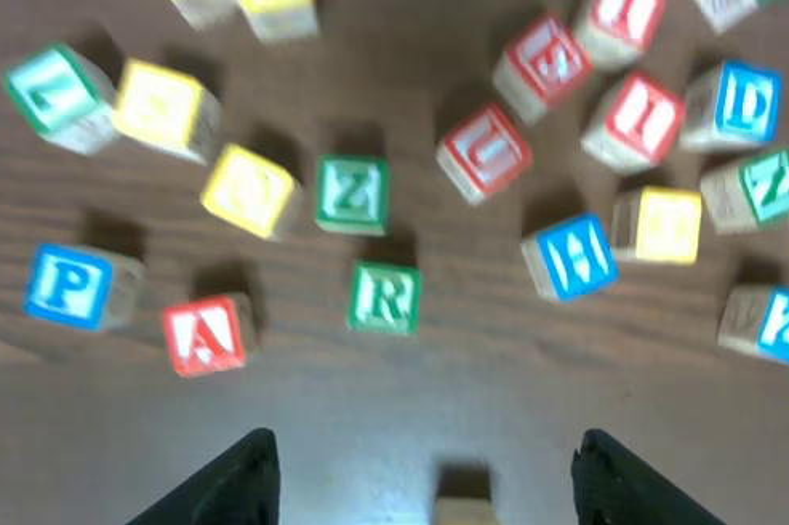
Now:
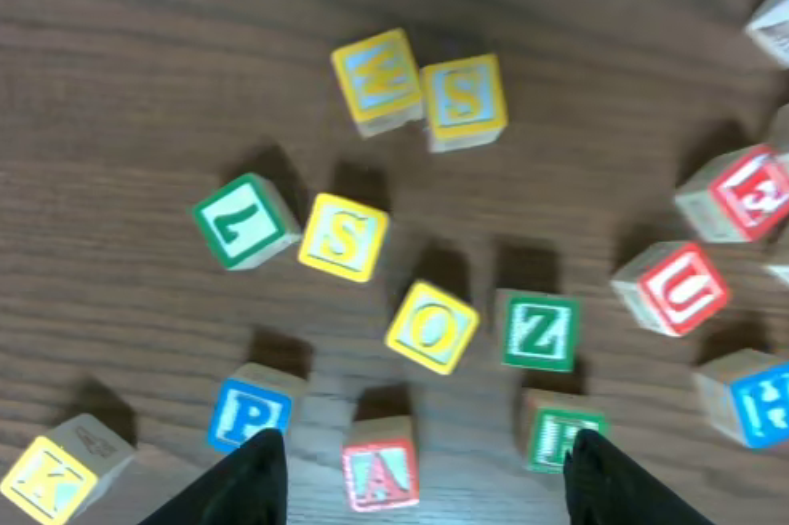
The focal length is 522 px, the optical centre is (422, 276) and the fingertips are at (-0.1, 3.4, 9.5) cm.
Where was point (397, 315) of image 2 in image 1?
[212, 177]
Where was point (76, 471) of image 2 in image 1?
out of view
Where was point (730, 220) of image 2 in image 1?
[531, 88]
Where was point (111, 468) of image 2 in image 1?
out of view
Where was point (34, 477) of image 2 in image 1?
out of view
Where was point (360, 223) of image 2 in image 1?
[173, 90]
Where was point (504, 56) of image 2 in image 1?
out of view
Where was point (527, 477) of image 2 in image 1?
[365, 353]
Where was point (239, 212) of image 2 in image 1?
[51, 81]
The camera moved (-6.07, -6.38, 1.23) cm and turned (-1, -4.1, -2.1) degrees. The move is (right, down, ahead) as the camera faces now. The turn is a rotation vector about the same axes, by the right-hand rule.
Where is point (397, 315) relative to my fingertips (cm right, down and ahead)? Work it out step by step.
In image 1: (212, 177)
Lens distortion: small
Without the rotation = (212, 177) rotated by (1, 4.1, 2.1) degrees = (257, 163)
Shift in y = 163 - 315 = -152 px
Pixels from centre = 163 - 276 = -113 px
Depth = (focal length × move down - pixels from centre × move ahead) / shift = (522 × (-6.38) - (-113) × 1.23) / (-152) = (-3330.36 - (-138.99)) / (-152) = -3191.37 / (-152) = 21.0 cm
Right of the camera = (x - centre x) × depth / focal length = (397 - 422) × 21.0 / 522 = -1.0 cm
Down from the camera = (y - centre y) × depth / focal length = (315 - 276) × 21.0 / 522 = 1.6 cm
From the fingertips = (right, down, depth) - fingertips = (-1.0, 1.6, 21.0) - (-0.1, 3.4, 9.5) = (-0.9, -1.8, 11.5) cm
Between the fingers? no
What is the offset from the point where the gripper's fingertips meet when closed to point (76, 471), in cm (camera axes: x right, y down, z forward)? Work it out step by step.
In image 1: out of view, so can't triangulate
Estimated depth ≈ 21.2 cm
Right of the camera ≈ -14.3 cm
Down from the camera ≈ 8.0 cm
From the fingertips = (right, down, depth) - fingertips = (-14.3, 8.0, 21.2) - (-0.1, 3.4, 9.5) = (-14.2, 4.6, 11.7) cm
Between the fingers? no
